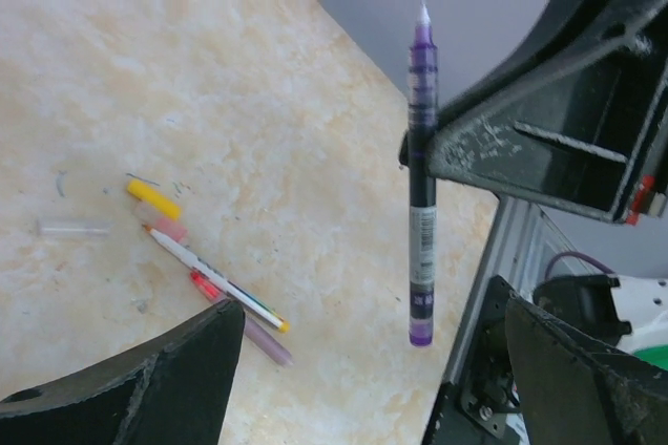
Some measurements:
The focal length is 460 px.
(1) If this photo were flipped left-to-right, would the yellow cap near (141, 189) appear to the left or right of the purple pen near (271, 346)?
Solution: Right.
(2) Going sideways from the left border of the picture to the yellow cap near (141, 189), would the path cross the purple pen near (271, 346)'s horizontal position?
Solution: No.
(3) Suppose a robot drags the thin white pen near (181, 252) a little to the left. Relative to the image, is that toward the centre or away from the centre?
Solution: Away from the centre.
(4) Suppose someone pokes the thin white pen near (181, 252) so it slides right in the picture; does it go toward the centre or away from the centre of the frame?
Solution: Toward the centre.
